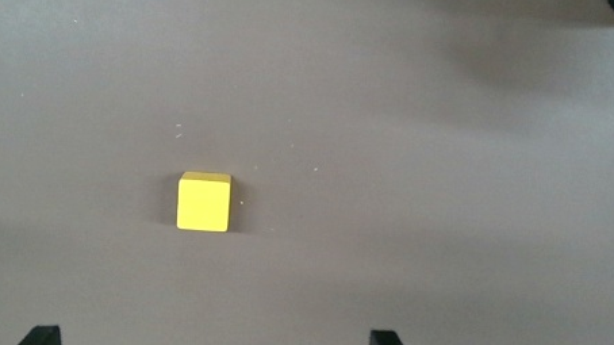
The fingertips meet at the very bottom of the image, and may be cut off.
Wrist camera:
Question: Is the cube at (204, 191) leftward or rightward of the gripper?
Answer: left

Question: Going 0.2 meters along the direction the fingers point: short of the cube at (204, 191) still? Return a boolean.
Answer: true

